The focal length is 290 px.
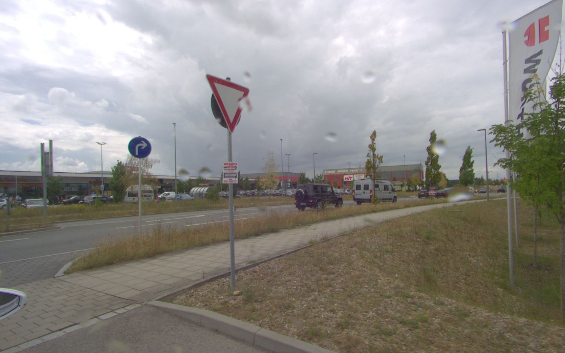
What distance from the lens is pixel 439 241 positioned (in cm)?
1003

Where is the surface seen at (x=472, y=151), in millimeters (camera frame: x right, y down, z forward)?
(24502, -3788, 37383)

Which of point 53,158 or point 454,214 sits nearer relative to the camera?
point 454,214

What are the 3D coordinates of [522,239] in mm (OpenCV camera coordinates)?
(13620, 3127, 16417)

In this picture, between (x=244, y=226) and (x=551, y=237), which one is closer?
(x=244, y=226)

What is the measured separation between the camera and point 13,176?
57468 mm

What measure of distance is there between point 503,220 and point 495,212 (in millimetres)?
2684

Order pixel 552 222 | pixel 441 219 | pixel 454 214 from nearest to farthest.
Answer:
pixel 441 219 → pixel 454 214 → pixel 552 222

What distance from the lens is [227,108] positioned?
414 cm

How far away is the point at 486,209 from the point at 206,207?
932 inches

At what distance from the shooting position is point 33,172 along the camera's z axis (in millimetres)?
56543

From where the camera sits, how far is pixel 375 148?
21.4 metres

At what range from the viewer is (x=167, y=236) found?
9302 mm

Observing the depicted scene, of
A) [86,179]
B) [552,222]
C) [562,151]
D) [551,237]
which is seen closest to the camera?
[562,151]

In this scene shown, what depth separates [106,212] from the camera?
2027cm

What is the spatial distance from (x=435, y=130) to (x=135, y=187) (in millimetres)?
30948

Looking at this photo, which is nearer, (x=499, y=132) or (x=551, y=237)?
(x=499, y=132)

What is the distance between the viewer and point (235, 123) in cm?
429

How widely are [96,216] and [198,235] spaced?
14055 mm

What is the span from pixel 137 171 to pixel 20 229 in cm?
1707

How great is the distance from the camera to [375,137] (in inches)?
846

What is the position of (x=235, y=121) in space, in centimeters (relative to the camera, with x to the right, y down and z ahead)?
(-69, -86, 428)

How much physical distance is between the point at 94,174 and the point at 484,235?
246 feet
